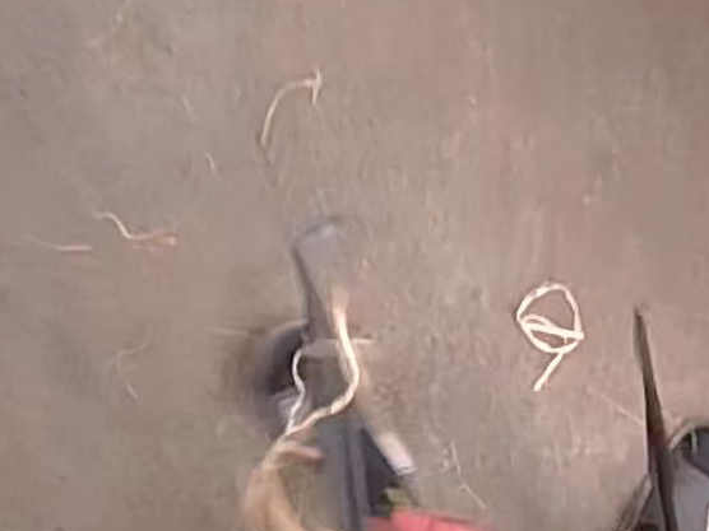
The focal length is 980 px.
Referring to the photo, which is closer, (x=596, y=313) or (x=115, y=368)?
(x=596, y=313)

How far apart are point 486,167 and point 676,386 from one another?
33.8 centimetres

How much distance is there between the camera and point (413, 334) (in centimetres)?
118.9

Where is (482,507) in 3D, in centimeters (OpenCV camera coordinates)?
(15.4, 29.1, 117.6)

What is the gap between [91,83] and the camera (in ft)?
4.017

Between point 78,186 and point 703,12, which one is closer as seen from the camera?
point 703,12

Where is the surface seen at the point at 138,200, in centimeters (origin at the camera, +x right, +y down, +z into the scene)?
(-27.0, -8.2, 122.9)

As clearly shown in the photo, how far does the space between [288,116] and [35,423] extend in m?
0.523

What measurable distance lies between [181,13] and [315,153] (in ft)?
0.779

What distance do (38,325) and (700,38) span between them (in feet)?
2.891

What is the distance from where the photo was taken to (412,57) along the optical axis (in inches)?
44.81

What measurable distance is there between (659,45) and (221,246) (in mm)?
576

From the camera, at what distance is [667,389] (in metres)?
1.129

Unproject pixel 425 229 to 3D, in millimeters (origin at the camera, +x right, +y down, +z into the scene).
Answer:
(86, -43, 1173)

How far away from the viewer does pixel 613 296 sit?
113.6 centimetres

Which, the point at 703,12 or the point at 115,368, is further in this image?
the point at 115,368

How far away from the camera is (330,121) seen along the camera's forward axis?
1174 millimetres

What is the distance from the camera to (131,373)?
4.120 ft

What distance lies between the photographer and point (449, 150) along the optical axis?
1.155 metres

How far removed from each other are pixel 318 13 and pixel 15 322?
551 millimetres

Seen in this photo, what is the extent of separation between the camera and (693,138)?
110.4cm
